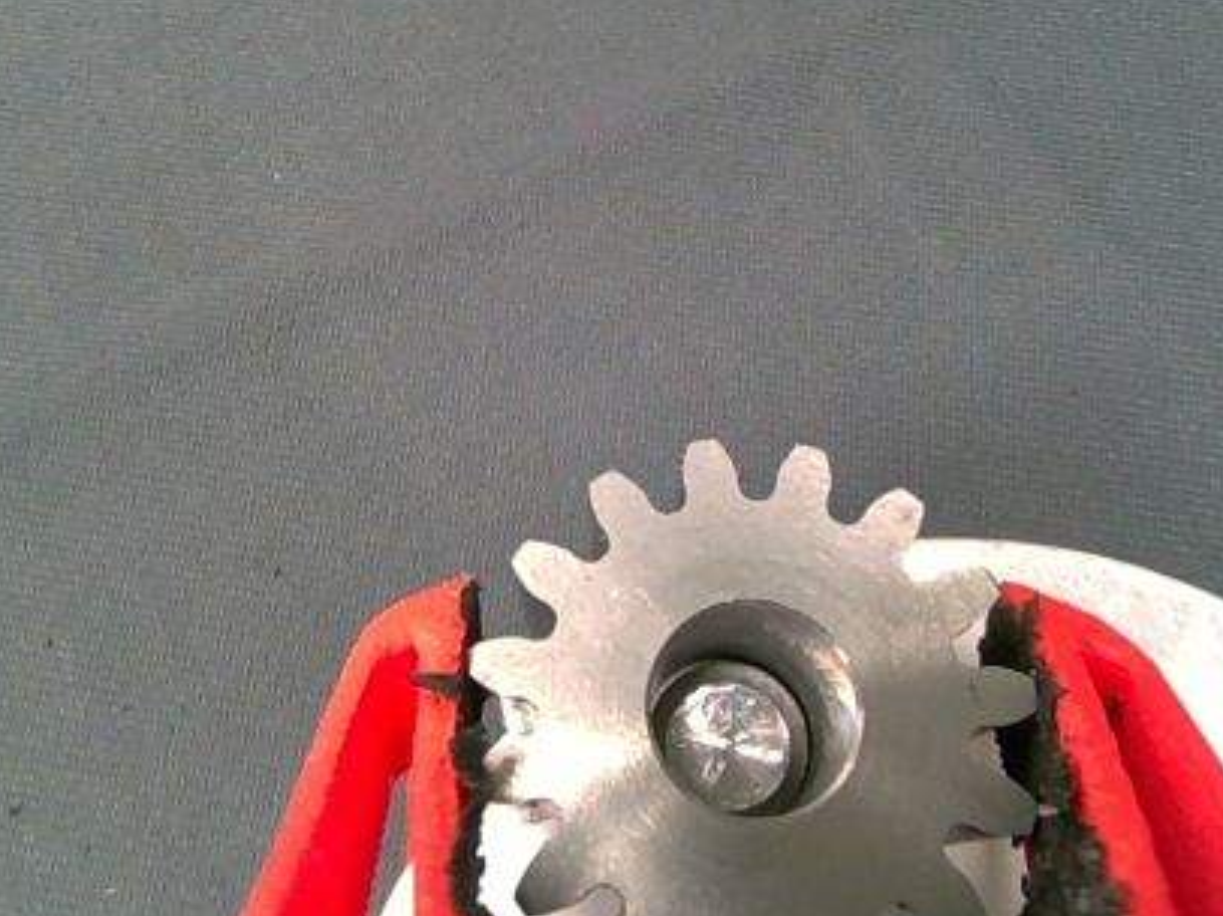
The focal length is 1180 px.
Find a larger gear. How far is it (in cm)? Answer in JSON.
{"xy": [742, 640], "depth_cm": 8.6}
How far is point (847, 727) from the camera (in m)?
0.080
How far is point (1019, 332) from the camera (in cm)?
15.1
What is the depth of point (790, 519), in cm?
8.6
